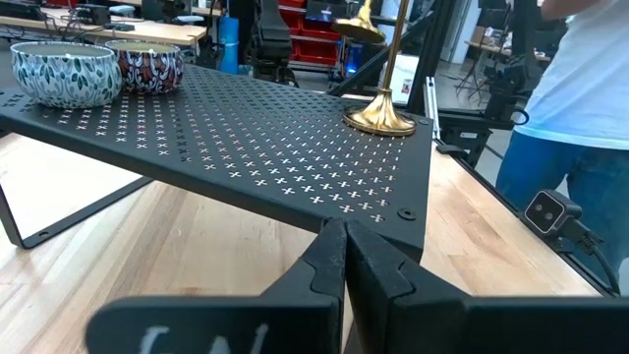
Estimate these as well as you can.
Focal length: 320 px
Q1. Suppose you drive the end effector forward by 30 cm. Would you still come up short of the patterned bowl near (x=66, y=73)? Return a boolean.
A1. False

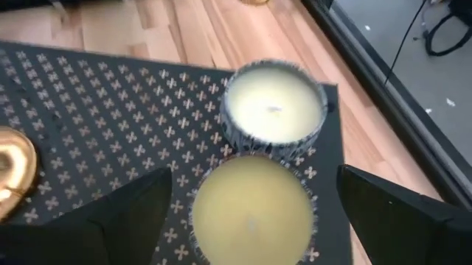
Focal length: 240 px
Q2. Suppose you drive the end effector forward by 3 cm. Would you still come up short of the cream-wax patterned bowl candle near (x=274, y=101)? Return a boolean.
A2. True

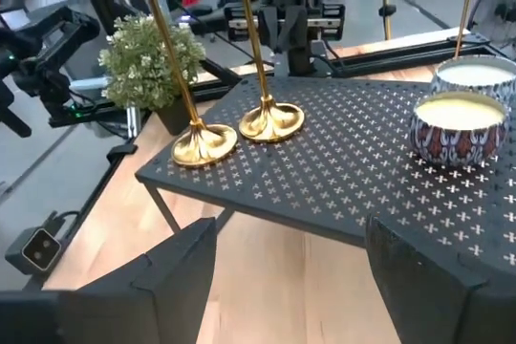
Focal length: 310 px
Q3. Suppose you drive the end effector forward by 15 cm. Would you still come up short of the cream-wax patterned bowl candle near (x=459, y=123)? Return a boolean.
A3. False

